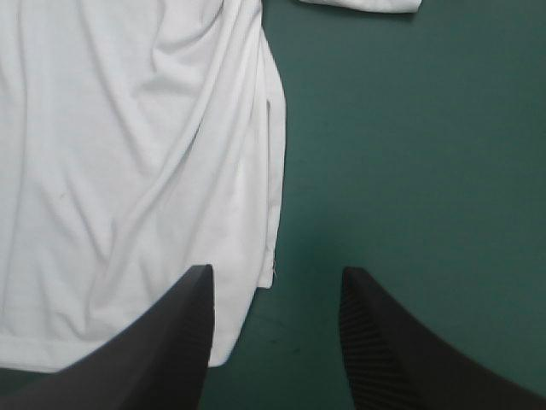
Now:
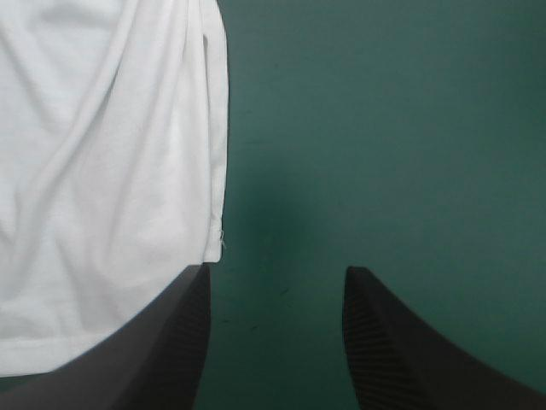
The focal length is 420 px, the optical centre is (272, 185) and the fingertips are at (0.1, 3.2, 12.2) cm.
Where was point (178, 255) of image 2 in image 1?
[236, 279]
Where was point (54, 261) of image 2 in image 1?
[136, 279]
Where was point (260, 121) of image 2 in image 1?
[311, 170]
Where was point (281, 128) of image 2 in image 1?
[329, 176]
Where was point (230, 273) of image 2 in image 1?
[280, 299]
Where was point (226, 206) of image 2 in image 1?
[279, 240]
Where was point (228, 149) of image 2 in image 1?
[283, 193]
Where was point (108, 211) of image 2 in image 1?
[183, 239]
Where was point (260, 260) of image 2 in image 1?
[306, 288]
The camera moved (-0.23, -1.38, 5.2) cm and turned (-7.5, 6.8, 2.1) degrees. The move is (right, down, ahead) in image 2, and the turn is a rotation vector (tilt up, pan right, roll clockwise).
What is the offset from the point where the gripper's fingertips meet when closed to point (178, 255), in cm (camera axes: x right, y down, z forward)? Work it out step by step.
Same point in image 1: (236, 279)
Lens distortion: small
Corrected for the turn = (236, 279) rotated by (7.5, -6.8, -2.1) degrees = (189, 226)
Parallax in y = 226 - 255 = -29 px
Pixels from centre = 226 - 185 = 41 px
Depth = (focal length * move down - pixels from centre * move ahead) / parallax = (420 * (-1.38) - 41 * 5.2) / (-29) = (-579.6 - 213.2) / (-29) = -792.8 / (-29) = 27.3 cm
Right of the camera = (x - centre x) * depth / focal length = (178 - 272) * 27.3 / 420 = -6.1 cm
Down from the camera = (y - centre y) * depth / focal length = (255 - 185) * 27.3 / 420 = 4.5 cm
Offset = (right, down, depth) - fingertips = (-6.1, 4.5, 27.3) - (0.1, 3.2, 12.2) = (-6.2, 1.3, 15.1) cm
Between the fingers? no
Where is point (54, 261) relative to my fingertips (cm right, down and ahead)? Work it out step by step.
Same point in image 1: (136, 279)
Lens distortion: small
Corrected for the turn = (136, 279) rotated by (7.5, -6.8, -2.1) degrees = (85, 231)
Parallax in x = 85 - 54 = 31 px
Pixels from centre = 85 - 272 = -187 px
Depth = (focal length * move right - pixels from centre * move ahead) / parallax = (420 * (-0.23) - (-187) * 5.2) / 31 = (-96.6 - (-972.4)) / 31 = 875.8 / 31 = 28.3 cm
Right of the camera: about -14.5 cm
Down from the camera: about 5.1 cm
Offset = (right, down, depth) - fingertips = (-14.5, 5.1, 28.3) - (0.1, 3.2, 12.2) = (-14.6, 1.9, 16.1) cm
Between the fingers? no
